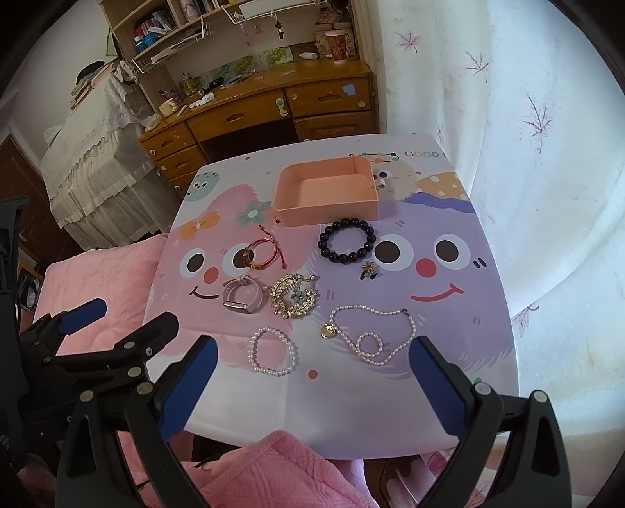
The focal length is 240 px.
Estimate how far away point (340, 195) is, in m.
0.433
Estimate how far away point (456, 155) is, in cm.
39.0
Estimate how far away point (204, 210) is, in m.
0.508
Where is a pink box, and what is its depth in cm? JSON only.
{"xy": [326, 191], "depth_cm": 44.7}
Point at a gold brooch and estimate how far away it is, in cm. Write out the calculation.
Pixel: (304, 300)
Opposite edges: (269, 297), (317, 294)
Size in pixels = sqrt((317 - 269)**2 + (297 - 294)**2) = 48 px
Physical size ~ 7.3 cm
Distance = focal length * physical size / size in pixels = 240 * 7.3 / 48 = 36.5 cm
